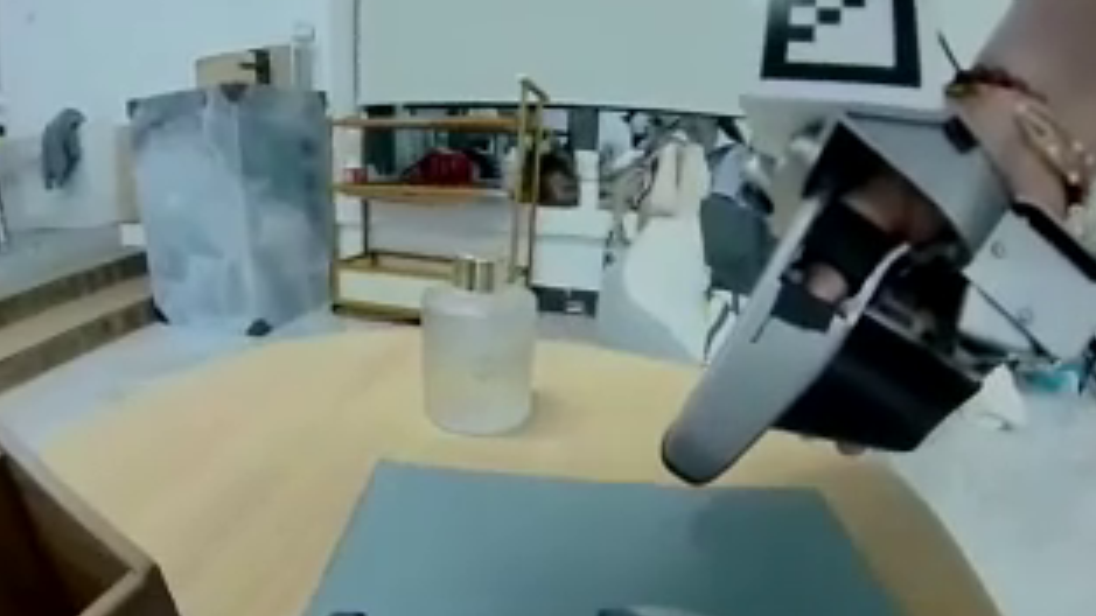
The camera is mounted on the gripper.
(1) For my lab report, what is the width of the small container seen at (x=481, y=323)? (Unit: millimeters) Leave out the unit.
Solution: 61
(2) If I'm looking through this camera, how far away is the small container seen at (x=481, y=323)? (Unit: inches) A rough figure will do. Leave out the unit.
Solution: 11
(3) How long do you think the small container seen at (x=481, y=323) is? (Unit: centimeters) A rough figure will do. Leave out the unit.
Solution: 10
